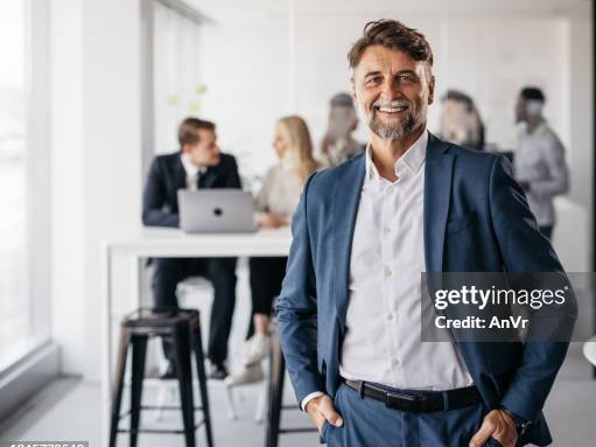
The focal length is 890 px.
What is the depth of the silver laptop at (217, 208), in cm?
365.6
